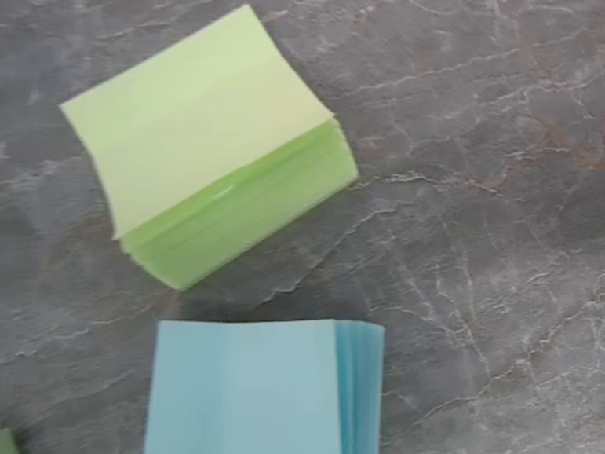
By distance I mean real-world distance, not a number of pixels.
Distance from the spot at (279,225) to the spot at (12,110)? A rough figure will do.
Answer: 106 millimetres.
Could you figure out which of the spot at (365,382) and the spot at (12,110) is farther away?
Answer: The spot at (12,110).
I want to know how far the spot at (482,156) is from the camera. A rough figure will do.
Answer: 208 millimetres.
